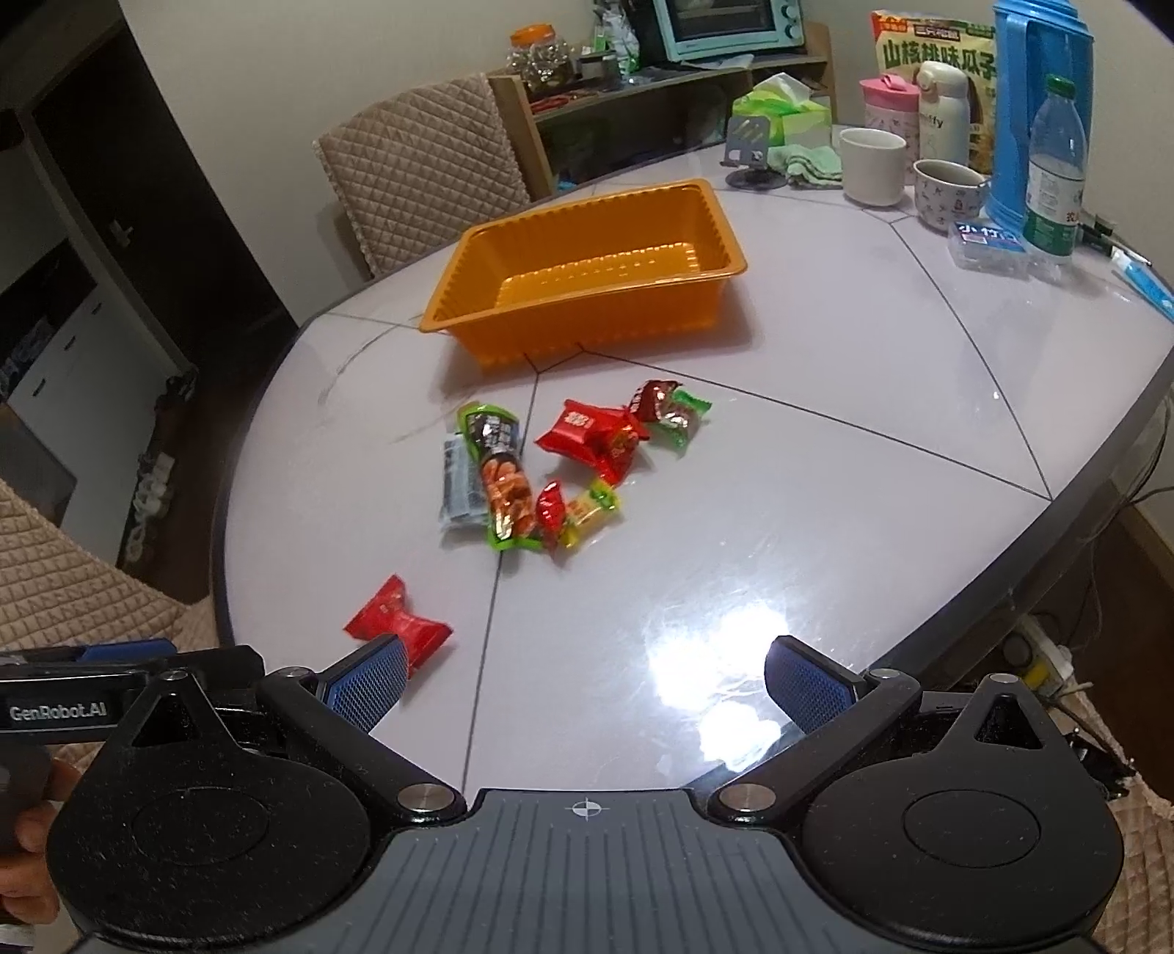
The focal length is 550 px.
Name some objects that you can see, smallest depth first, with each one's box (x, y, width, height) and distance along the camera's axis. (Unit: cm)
1. red candy packet: [344, 575, 108, 102]; 32.2 cm
2. red candy packet: [536, 481, 31, 69]; 33.4 cm
3. red candy packet: [536, 400, 113, 86]; 37.2 cm
4. green snack packet: [630, 380, 82, 70]; 37.8 cm
5. green snack packet: [457, 403, 86, 147]; 38.3 cm
6. patterned ceramic cup: [914, 159, 74, 73]; 42.0 cm
7. white mug: [839, 128, 68, 79]; 47.3 cm
8. orange plastic basket: [420, 180, 327, 185]; 53.8 cm
9. green tissue pack: [732, 73, 100, 76]; 60.2 cm
10. clear plastic bottle: [506, 23, 69, 74]; 100.7 cm
11. beige quilted chair: [313, 74, 217, 203]; 107.1 cm

